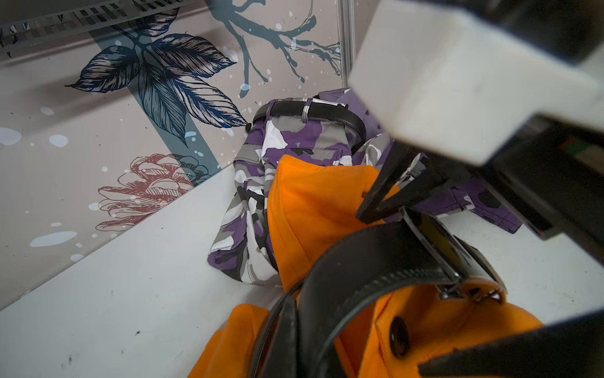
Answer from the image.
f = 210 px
Of the two, point (344, 240) and point (270, 209), the farther is point (270, 209).
Measured from the camera, point (306, 160) is 45 cm away.
Seen from the camera, point (249, 61) lies at a depth of 59 cm.
